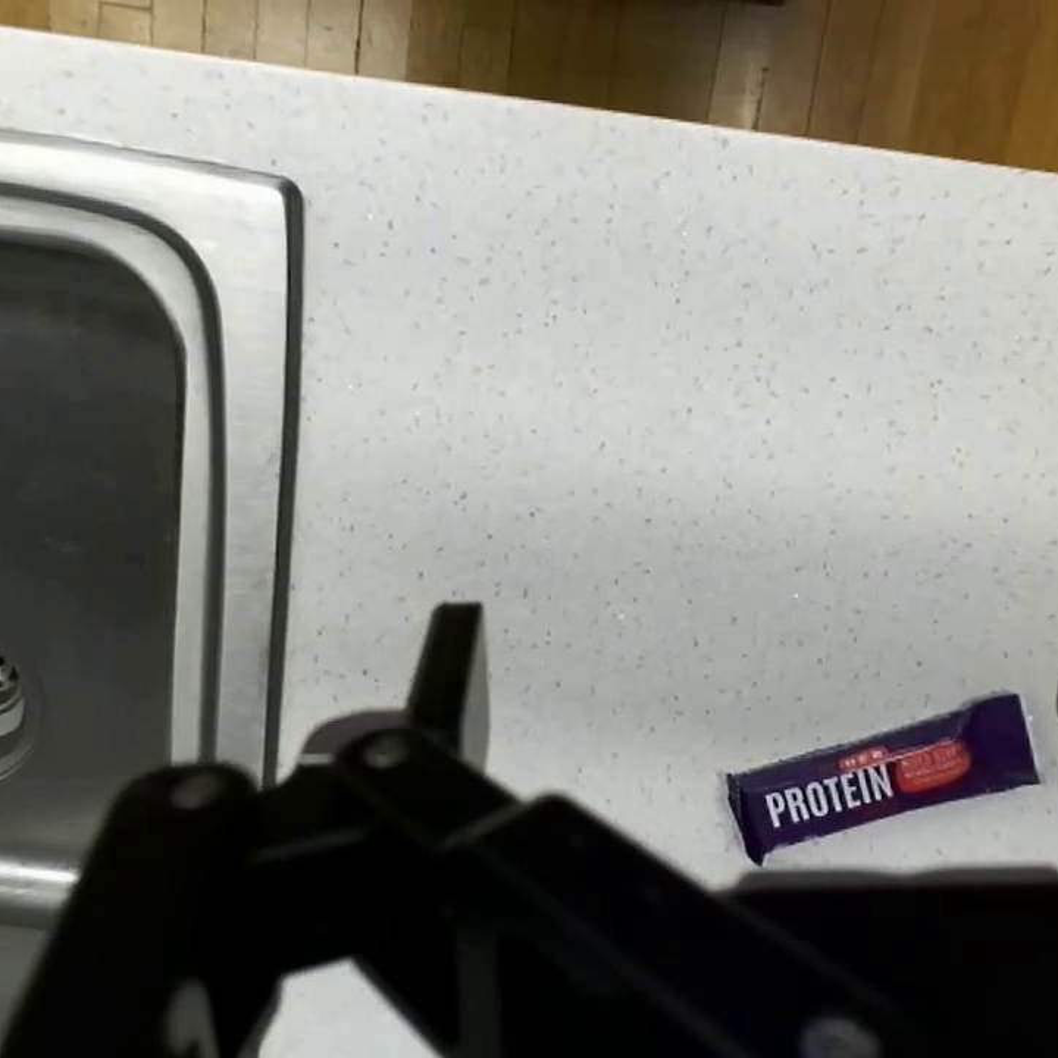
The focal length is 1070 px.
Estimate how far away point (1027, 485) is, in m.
0.470
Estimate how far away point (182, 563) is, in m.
0.482
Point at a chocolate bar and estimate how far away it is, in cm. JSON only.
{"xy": [951, 758], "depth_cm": 48.6}
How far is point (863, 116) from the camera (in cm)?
124.8
